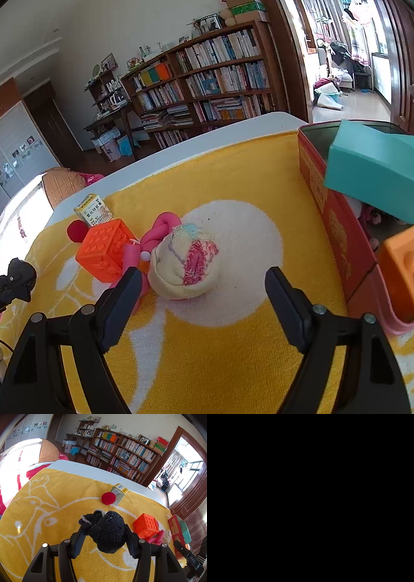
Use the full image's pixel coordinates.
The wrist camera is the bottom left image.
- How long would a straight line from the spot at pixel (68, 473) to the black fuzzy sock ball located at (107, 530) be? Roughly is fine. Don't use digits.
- thirty centimetres
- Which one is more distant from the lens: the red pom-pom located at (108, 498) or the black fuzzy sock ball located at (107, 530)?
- the red pom-pom
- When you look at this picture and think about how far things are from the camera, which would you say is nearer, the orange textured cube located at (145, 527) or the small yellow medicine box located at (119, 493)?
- the orange textured cube
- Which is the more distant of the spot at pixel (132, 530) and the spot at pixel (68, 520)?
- the spot at pixel (132, 530)
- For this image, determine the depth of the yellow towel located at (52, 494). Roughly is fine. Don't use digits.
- nineteen centimetres
